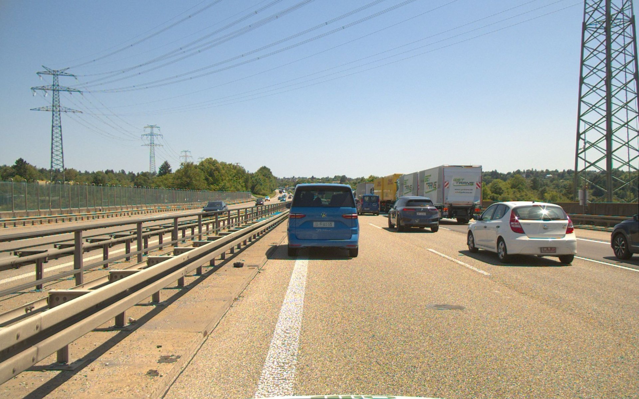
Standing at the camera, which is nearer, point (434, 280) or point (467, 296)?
point (467, 296)

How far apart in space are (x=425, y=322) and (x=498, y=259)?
7769 mm

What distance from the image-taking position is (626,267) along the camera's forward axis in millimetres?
12368

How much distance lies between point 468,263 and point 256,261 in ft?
16.6

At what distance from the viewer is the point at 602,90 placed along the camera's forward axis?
240 ft

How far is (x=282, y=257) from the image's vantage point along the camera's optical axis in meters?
13.8

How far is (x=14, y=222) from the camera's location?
131ft

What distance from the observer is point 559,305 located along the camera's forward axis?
792 centimetres

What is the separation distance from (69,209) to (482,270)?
161 feet

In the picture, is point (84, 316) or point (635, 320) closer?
point (84, 316)

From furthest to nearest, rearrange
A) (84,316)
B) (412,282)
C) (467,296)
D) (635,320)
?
(412,282), (467,296), (635,320), (84,316)

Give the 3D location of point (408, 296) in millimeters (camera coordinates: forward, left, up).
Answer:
(8492, -1326, -1511)

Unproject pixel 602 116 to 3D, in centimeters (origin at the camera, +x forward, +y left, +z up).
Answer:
(7275, -3768, 1035)

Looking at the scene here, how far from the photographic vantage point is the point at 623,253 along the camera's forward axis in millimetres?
14377

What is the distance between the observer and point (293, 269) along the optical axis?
456 inches

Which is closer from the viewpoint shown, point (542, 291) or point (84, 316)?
point (84, 316)

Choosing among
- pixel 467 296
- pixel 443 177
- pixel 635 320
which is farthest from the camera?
pixel 443 177

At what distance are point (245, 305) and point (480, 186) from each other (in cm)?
2917

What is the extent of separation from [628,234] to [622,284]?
5.07 m

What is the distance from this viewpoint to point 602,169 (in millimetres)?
73021

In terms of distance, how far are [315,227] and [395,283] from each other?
4.06 m

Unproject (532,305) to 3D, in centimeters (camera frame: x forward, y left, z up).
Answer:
(779, -300, -151)

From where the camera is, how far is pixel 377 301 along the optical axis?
805 cm
